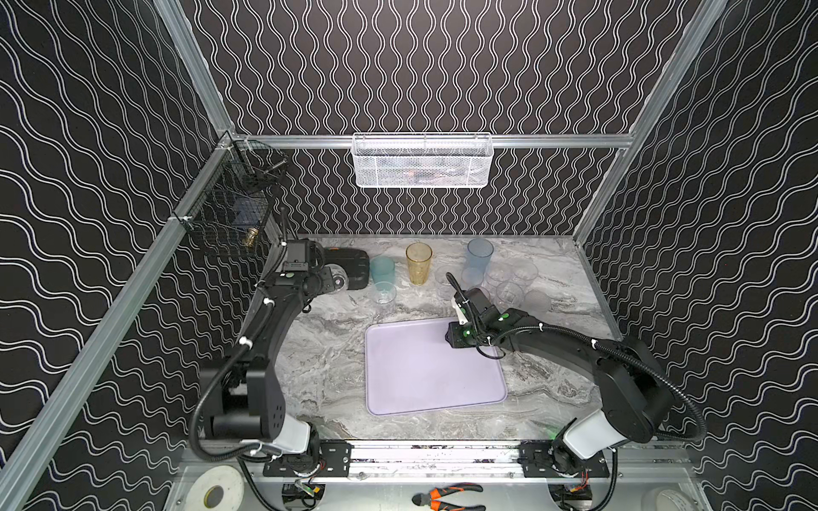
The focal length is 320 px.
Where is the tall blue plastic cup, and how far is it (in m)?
(479, 251), 0.994 m
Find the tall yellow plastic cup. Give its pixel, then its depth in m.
(419, 260), 0.975 m
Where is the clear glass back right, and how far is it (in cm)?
(525, 271), 107.0 cm
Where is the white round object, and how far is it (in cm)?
(667, 499), 71.2 cm
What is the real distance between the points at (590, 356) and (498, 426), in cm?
42.1
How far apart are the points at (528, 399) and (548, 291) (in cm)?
37.9
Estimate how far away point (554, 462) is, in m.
0.740
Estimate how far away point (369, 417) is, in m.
0.823
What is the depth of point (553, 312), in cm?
102.3
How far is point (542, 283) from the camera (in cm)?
109.5
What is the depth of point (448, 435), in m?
0.796
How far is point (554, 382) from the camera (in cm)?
87.7
